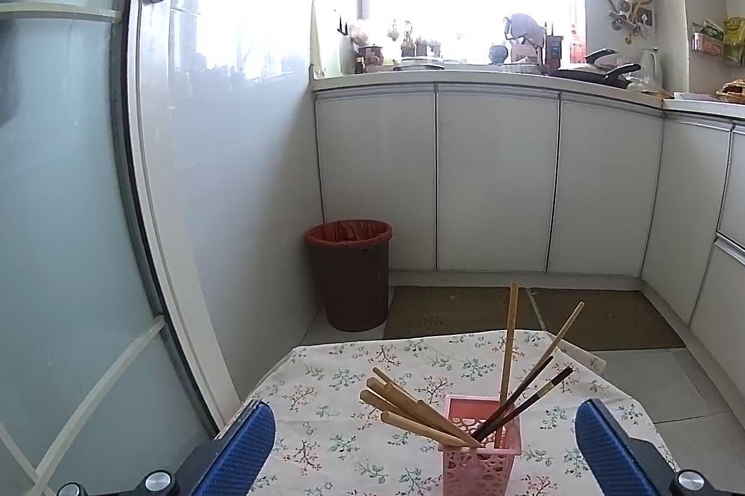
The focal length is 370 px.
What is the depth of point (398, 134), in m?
1.107
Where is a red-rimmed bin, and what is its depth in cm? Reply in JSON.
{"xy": [349, 251], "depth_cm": 100.3}
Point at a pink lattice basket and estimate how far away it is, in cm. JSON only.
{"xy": [475, 473], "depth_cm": 33.6}
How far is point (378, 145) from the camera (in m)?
1.127
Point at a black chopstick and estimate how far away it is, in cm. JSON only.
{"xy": [565, 373], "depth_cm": 30.5}
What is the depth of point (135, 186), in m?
0.290
